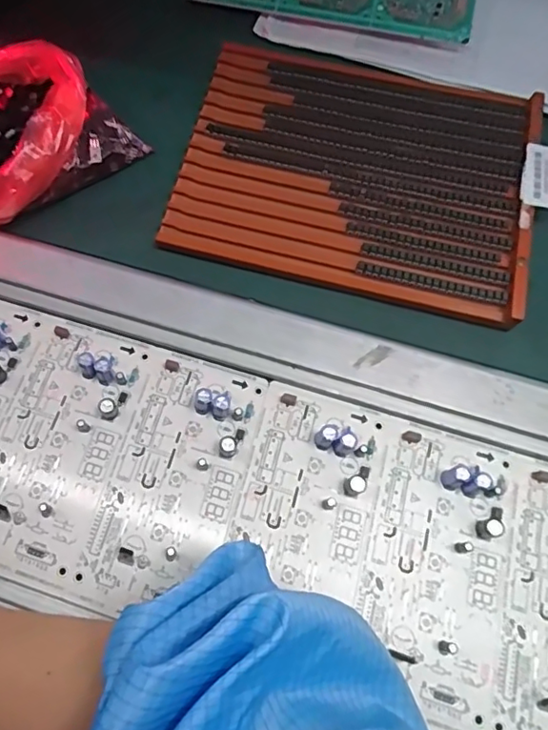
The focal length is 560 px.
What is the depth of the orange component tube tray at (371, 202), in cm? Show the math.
Opposite edges: (183, 155), (533, 214)
Actual size ≈ 25.5 cm
Size in pixels = √((533 − 183)² + (214 − 155)²) = 355 px
Depth = focal length × actual size / size in pixels = 560 × 25.5 / 355 = 40.2 cm
